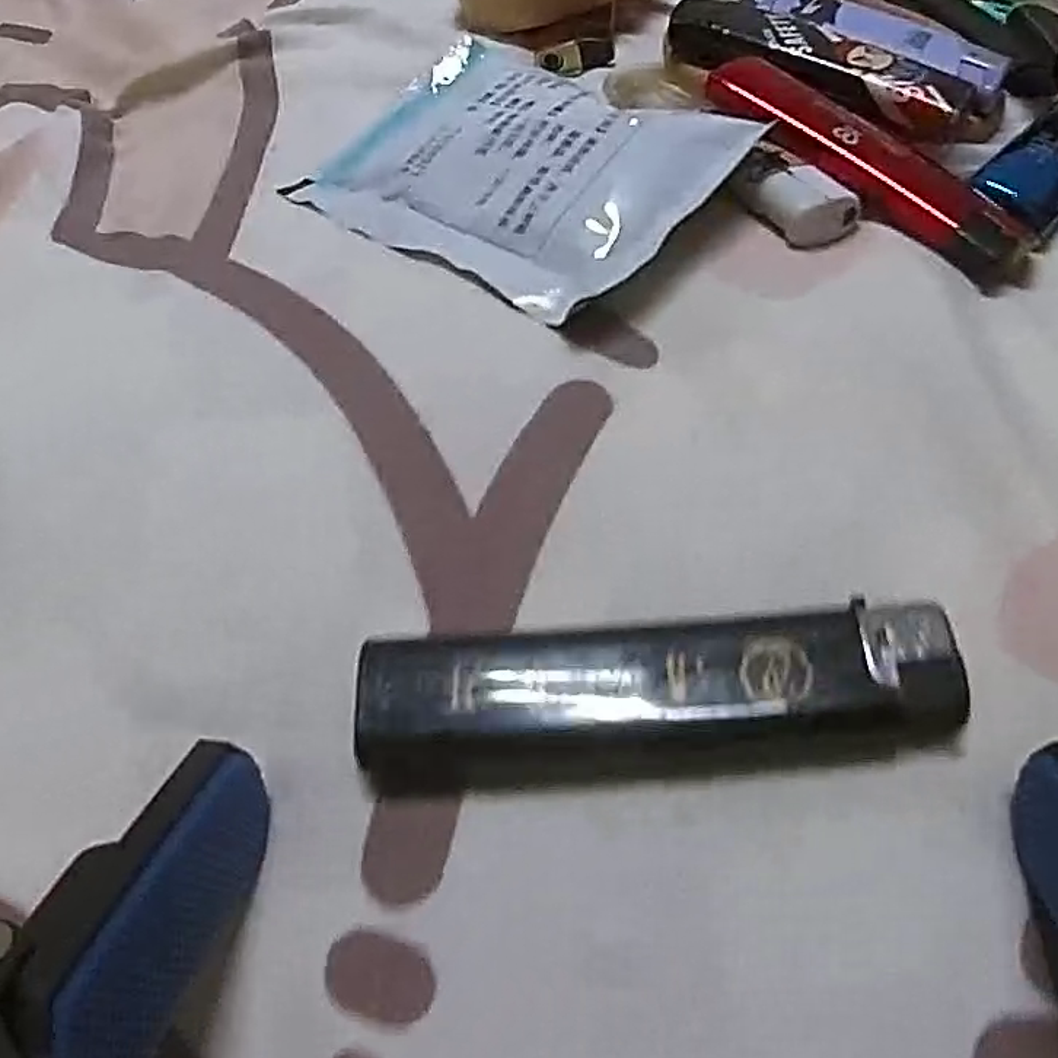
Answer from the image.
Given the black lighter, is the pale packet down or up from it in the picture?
up

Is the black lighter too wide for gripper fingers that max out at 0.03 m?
no

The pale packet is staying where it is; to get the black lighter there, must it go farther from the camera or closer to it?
farther

